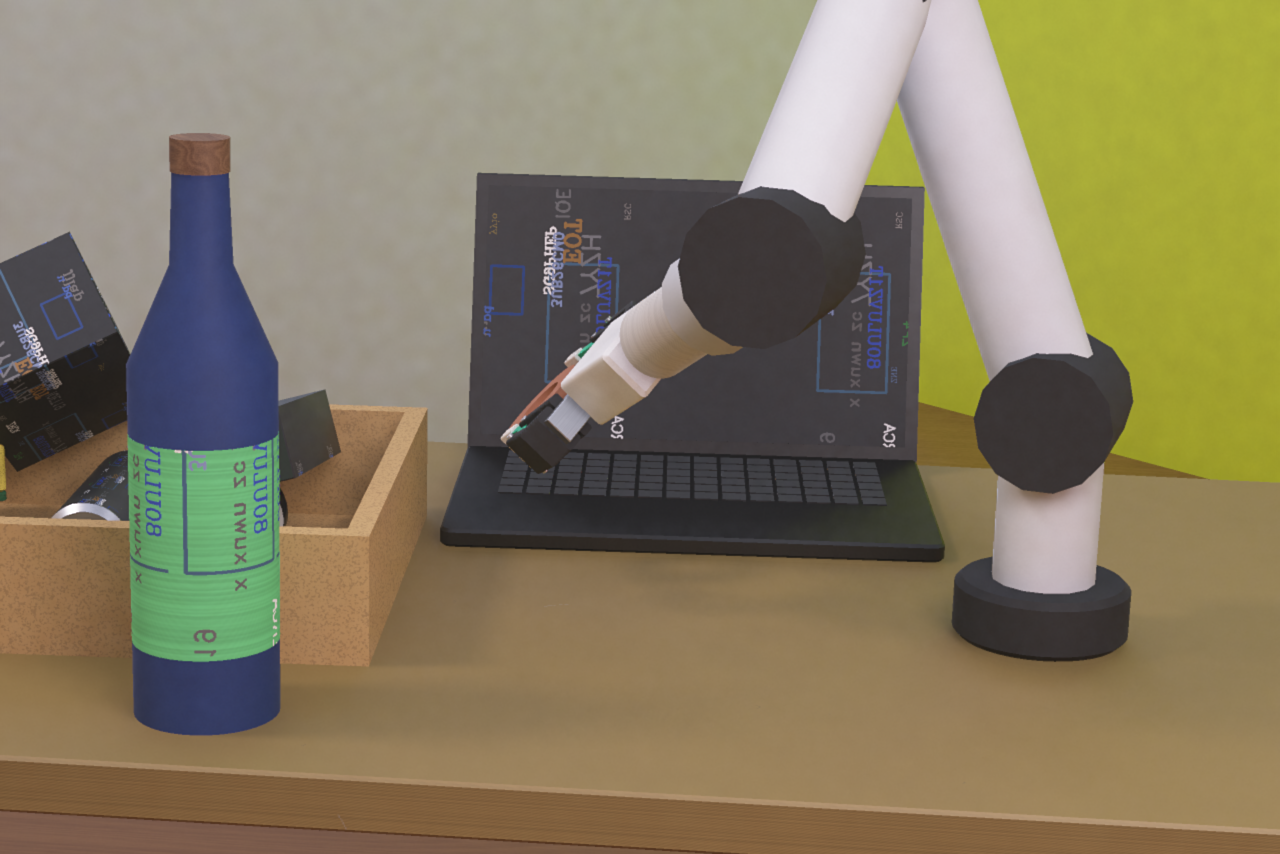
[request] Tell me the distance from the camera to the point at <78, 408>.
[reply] About 5.1ft.
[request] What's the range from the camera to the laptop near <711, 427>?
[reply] About 5.9ft.
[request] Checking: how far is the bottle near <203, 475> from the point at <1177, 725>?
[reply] About 1.7ft.
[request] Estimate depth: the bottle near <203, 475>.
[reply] About 4.1ft.
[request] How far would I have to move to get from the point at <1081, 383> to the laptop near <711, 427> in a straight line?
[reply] About 1.5ft.
